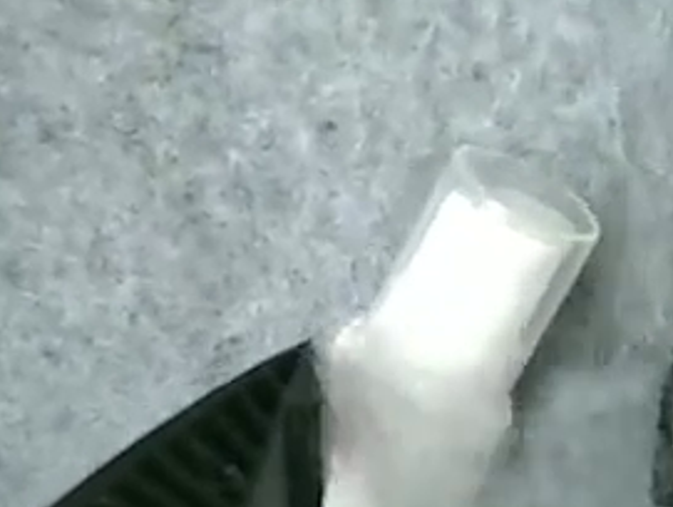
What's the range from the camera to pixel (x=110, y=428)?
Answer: Its depth is about 14.9 centimeters.
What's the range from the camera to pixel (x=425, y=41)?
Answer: Its depth is about 12.1 centimeters.
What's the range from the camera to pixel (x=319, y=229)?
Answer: Its depth is about 13.2 centimeters.
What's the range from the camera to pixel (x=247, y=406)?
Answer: Its depth is about 11.9 centimeters.
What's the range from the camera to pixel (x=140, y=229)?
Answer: Its depth is about 13.5 centimeters.
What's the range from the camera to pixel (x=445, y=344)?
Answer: Its depth is about 12.3 centimeters.
